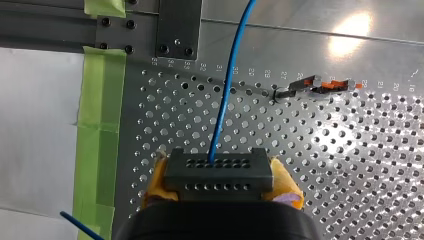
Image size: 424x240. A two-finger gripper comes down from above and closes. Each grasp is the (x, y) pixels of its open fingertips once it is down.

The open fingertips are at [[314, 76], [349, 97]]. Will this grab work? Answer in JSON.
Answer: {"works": false, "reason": "finger_hits_object"}

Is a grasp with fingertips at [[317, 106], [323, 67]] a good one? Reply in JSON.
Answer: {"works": true}

